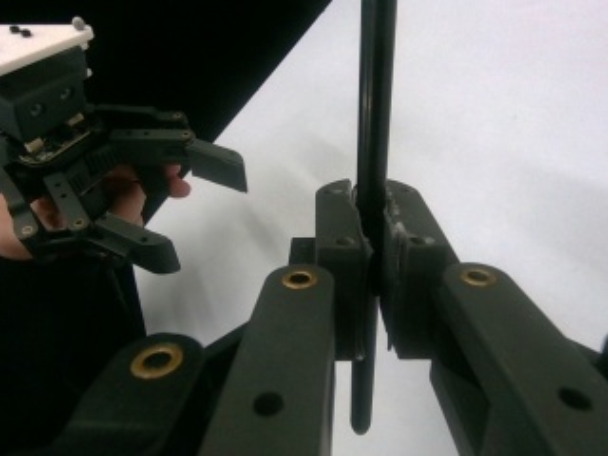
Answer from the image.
**Question:** Is the spot at pixel <527, 234> nearer to the point the photo was taken from than the rod at <373, 114>? Return a boolean.
**Answer:** false

**Question:** The spot at pixel <462, 236> is less than 90 mm from camera, true? Return a boolean.
**Answer:** false

**Question:** From the camera's point of view, which is nearer: the spot at pixel <293, 63> or the spot at pixel <527, 90>?
**Answer:** the spot at pixel <527, 90>

**Question:** What's the z-distance of the spot at pixel <456, 198> from the camera?
**Answer:** 212 mm

**Question:** Can you tell how far the spot at pixel <485, 126> is from the camera?
**Answer:** 224 mm

**Question:** If I drew a straight line from the spot at pixel <527, 90> to the rod at <373, 114>, how long would it be?
**Answer:** 172 mm

